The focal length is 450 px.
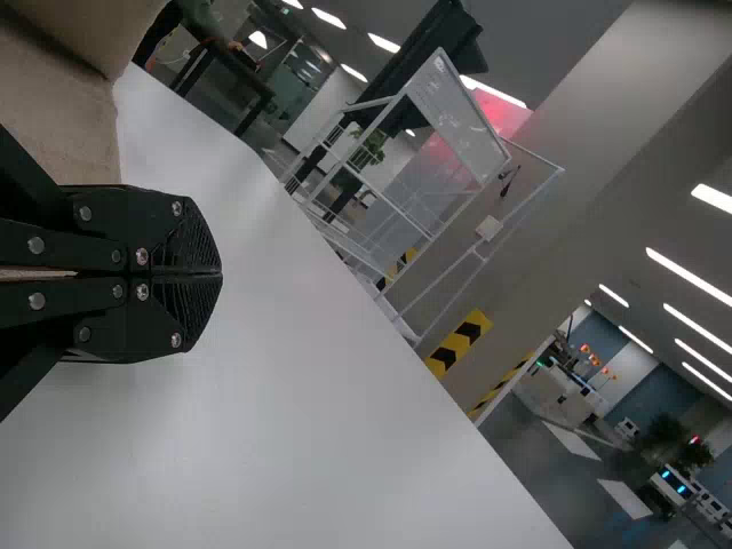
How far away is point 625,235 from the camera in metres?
2.560

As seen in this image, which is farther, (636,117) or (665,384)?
(665,384)

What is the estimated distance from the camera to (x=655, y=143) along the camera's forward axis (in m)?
2.167

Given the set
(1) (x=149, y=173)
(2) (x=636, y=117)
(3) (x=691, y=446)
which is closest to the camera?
(1) (x=149, y=173)

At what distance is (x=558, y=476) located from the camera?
4360 mm

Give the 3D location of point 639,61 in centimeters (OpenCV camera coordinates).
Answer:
(137.8, -108.4, 228.8)

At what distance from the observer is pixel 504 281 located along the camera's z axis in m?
2.320

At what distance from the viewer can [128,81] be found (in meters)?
0.746

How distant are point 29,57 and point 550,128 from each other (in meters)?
2.509

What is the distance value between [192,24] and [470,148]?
1312 mm

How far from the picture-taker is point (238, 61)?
6.515ft

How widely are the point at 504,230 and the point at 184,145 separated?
2017mm

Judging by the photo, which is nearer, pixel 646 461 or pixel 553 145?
pixel 553 145

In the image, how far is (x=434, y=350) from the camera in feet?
7.926

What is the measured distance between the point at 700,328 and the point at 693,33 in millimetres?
6581

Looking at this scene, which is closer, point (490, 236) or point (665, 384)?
point (490, 236)

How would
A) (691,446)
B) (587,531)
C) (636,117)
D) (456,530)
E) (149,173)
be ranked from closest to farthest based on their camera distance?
(456,530) → (149,173) → (636,117) → (587,531) → (691,446)

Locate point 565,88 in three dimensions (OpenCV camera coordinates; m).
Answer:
(1.089, -1.030, 2.507)

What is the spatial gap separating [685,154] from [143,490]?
289.5 centimetres

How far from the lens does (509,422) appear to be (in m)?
4.695

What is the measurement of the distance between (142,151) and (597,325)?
10191mm

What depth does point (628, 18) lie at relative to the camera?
7.929 ft

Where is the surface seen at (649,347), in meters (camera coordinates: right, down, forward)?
(5.398, 1.469, 8.684)
